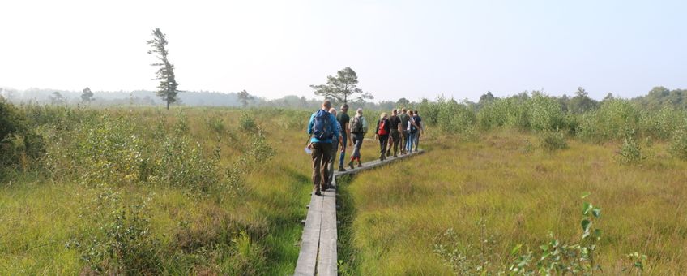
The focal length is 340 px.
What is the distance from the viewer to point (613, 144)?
588 inches

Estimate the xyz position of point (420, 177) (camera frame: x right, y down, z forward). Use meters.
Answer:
(1.89, 0.96, 8.29)

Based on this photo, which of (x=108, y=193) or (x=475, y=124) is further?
(x=475, y=124)

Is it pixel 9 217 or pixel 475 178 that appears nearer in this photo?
pixel 9 217

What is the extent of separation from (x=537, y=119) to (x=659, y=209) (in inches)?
656

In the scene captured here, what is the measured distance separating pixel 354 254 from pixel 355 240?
44 cm

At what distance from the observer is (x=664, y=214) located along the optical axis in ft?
16.2

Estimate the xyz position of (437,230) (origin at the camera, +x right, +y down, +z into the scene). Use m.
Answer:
(1.27, 1.26, 4.60)

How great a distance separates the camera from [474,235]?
4.39 m

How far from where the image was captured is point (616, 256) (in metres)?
3.79

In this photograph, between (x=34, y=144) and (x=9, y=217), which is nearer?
(x=9, y=217)

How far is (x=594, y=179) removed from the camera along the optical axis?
23.8 feet

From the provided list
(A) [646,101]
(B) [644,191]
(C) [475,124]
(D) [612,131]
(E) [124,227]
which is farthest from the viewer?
(A) [646,101]

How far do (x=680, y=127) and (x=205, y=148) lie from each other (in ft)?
62.4

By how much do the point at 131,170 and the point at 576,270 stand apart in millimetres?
5773

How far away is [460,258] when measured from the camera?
9.96ft

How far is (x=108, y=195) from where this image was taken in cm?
365

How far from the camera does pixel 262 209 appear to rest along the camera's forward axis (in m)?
5.43

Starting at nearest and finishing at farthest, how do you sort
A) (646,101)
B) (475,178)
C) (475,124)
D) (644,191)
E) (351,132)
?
1. (644,191)
2. (475,178)
3. (351,132)
4. (475,124)
5. (646,101)

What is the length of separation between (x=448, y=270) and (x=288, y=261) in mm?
1820

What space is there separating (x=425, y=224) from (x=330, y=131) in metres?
2.61

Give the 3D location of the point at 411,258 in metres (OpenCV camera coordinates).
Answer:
(0.75, 1.33, 3.74)

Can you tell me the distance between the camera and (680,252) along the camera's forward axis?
12.4 ft
